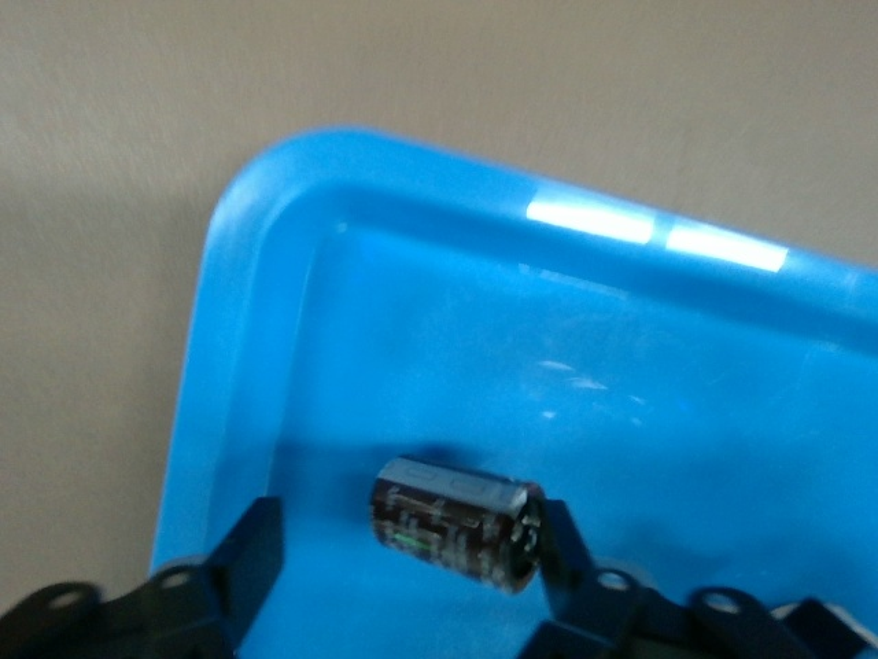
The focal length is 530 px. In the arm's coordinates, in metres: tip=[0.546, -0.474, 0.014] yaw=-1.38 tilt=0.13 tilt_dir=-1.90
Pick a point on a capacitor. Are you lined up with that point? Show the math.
Capacitor: pixel (456, 525)
Where the gripper would land: (410, 536)
Offset right in the image ~ 0.011 m
Offset up in the image ~ 0.016 m
Image right, in the arm's axes = (cos(yaw), sin(yaw)) = (cos(-1.38), sin(-1.38)) = (0.190, -0.982)
Image up, in the arm's axes = (-sin(yaw), cos(yaw)) = (0.982, 0.190)
Move = offset right * image right + offset up * image up = 0.011 * (0.190, -0.982) + 0.016 * (0.982, 0.190) = (0.018, -0.008) m
Goal = tip + move = (0.546, -0.474) + (0.018, -0.008) = (0.564, -0.482) m
Length of the move = sqrt(0.018**2 + (-0.008)**2) = 0.01970 m
Lined up (within 0.02 m)? 0.01970 < 0.02, so yes
